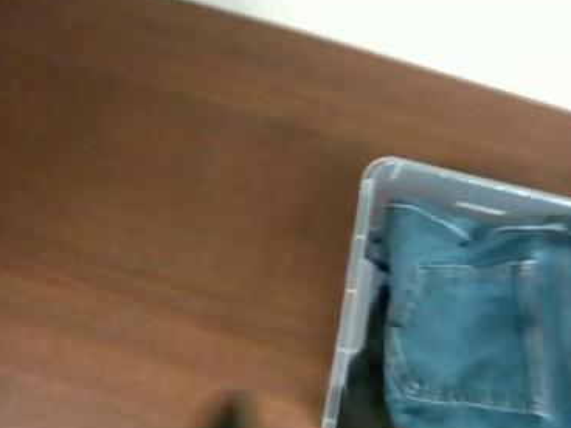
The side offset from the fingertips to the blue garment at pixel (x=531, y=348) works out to eight inches to the right.
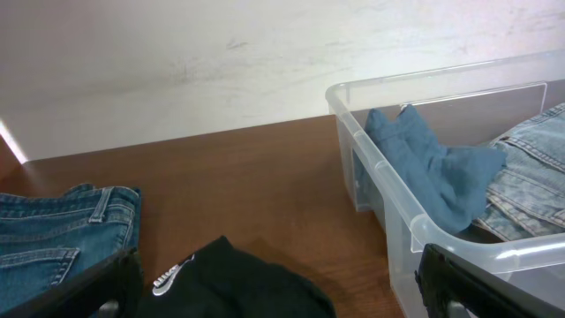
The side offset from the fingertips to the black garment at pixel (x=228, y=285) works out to two inches to the left.
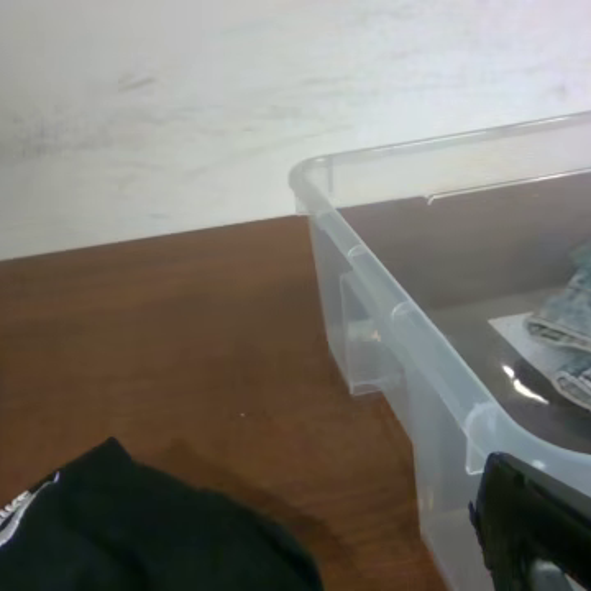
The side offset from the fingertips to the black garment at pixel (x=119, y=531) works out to two inches to the left.
